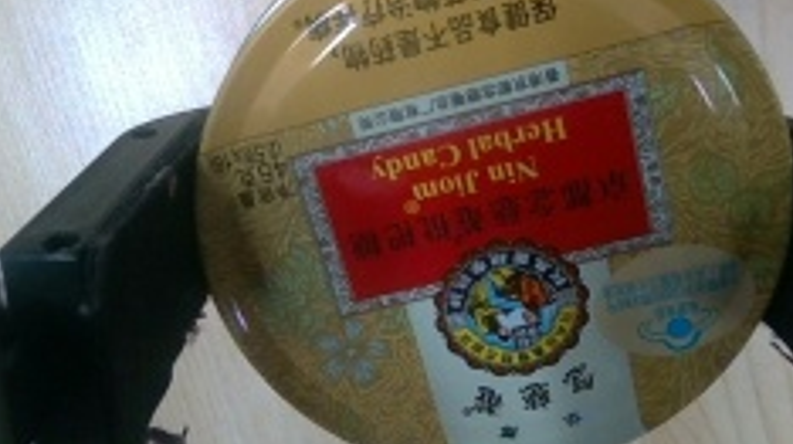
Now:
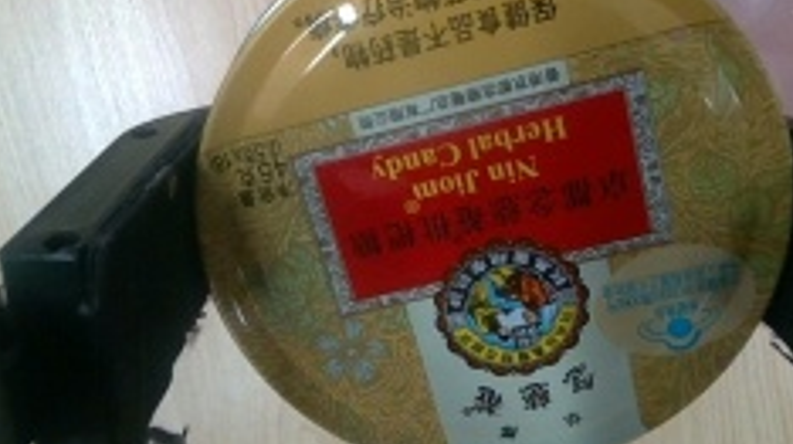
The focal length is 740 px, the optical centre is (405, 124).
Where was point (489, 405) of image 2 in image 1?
moved
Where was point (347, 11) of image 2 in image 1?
moved
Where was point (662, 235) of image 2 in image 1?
moved
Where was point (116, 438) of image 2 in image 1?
on the gripper
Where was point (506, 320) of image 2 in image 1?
moved
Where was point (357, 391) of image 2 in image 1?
moved
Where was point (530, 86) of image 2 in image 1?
moved
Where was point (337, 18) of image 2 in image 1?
moved
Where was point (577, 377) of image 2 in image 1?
moved
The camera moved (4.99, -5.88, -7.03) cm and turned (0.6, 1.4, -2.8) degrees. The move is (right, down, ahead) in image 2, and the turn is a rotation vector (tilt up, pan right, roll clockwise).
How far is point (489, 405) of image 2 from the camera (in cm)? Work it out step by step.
In image 1: it moved, so can't triangulate
Depth: about 8.8 cm
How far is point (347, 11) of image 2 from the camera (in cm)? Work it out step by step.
In image 1: it moved, so can't triangulate
Depth: about 7.7 cm
